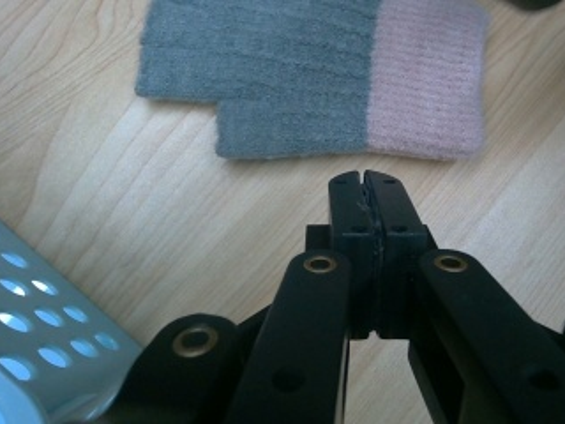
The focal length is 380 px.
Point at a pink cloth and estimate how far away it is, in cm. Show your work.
Location: (424, 112)
Opposite edges: (370, 76), (480, 80)
Size in pixels = √((480 − 370)² + (80 − 76)²) = 110 px
Real size ≈ 5.2 cm
Depth = focal length × real size ÷ size in pixels = 380 × 5.2 ÷ 110 = 18.0 cm
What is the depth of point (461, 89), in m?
0.18
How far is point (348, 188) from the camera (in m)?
0.11
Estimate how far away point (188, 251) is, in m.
0.17
